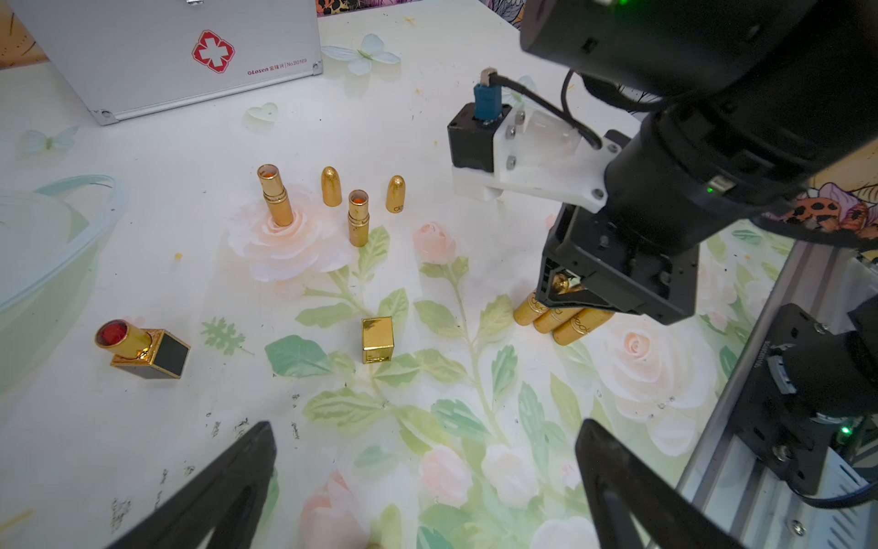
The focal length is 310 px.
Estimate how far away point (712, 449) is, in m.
0.270
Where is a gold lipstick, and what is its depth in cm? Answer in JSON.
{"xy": [270, 174], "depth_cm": 26.3}
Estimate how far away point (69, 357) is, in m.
0.220
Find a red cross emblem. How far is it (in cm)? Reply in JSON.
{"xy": [215, 52], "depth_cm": 33.7}
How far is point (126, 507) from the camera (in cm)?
18.8
